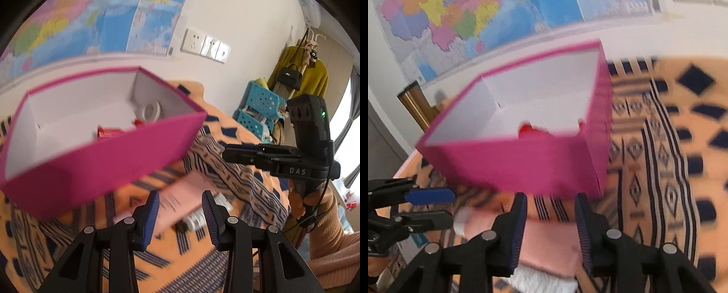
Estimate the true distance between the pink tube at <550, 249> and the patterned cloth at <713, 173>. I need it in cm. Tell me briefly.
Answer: About 20.7 centimetres apart.
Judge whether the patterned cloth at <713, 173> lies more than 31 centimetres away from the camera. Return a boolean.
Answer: false
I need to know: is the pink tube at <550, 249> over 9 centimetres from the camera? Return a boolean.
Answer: true
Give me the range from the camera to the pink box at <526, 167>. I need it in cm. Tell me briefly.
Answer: It's roughly 19.8 centimetres from the lens.
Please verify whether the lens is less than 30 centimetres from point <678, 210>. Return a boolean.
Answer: true
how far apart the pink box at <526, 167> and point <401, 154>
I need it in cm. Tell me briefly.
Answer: Close to 153.6 centimetres.
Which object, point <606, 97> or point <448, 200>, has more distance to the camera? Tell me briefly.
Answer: That's point <606, 97>.
